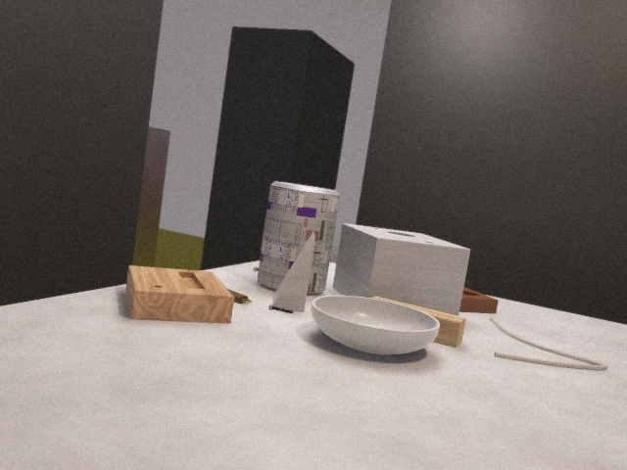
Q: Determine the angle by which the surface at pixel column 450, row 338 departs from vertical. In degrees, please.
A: 0 degrees.
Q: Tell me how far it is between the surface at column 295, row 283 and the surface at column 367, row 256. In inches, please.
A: 3.3 inches.
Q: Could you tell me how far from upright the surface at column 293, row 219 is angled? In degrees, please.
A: 0 degrees.
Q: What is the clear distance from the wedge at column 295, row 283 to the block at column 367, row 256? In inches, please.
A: 2.0 inches.
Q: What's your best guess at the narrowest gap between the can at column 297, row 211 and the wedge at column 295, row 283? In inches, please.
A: 0.4 inches.
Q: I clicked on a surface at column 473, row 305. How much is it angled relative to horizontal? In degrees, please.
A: 90 degrees.
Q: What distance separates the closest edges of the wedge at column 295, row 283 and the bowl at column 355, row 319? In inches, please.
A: 1.5 inches.
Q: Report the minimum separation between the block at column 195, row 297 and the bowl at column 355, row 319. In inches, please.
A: 2.4 inches.
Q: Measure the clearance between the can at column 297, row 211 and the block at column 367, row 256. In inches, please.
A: 0.7 inches.
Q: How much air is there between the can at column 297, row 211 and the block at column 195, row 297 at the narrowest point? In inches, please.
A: 2.9 inches.
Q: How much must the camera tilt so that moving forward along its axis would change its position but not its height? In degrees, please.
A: 6 degrees.
